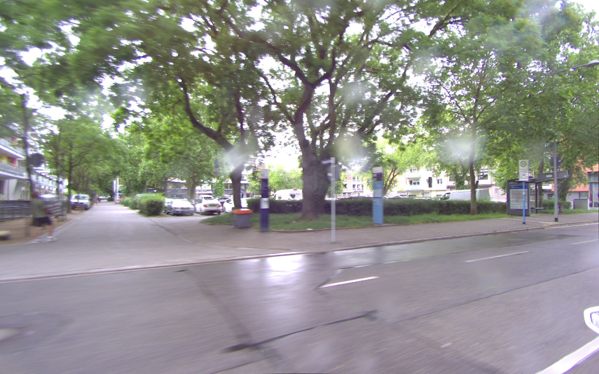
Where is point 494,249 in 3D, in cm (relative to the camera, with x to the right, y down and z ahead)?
(547, 165, 872)

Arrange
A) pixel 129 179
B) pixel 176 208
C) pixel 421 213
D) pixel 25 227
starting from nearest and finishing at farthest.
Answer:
pixel 25 227 → pixel 421 213 → pixel 176 208 → pixel 129 179

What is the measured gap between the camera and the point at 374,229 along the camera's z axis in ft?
42.6

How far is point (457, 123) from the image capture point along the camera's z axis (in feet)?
80.2

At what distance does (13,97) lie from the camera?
58.6ft

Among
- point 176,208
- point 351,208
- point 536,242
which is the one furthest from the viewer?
point 176,208

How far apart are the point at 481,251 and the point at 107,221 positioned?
63.1 ft

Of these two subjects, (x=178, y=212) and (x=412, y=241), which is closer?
(x=412, y=241)

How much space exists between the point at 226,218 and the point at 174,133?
12535mm

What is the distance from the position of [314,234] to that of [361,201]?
780 centimetres

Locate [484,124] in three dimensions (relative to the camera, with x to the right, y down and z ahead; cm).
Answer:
(1224, -417, 2057)

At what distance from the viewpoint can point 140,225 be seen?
15.9m

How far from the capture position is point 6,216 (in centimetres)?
1942

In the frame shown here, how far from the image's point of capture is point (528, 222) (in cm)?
1629

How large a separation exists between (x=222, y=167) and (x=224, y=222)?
28199 millimetres

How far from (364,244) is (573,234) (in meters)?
9.12

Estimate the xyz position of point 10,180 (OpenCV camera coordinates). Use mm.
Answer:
(-43611, -1232, 45983)

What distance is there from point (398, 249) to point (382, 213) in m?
10.7

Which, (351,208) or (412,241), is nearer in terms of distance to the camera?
(412,241)

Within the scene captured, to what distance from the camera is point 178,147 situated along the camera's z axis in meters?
26.2

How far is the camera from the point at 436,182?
64.5 m

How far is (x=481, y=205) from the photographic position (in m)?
25.3

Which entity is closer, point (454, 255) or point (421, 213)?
point (454, 255)
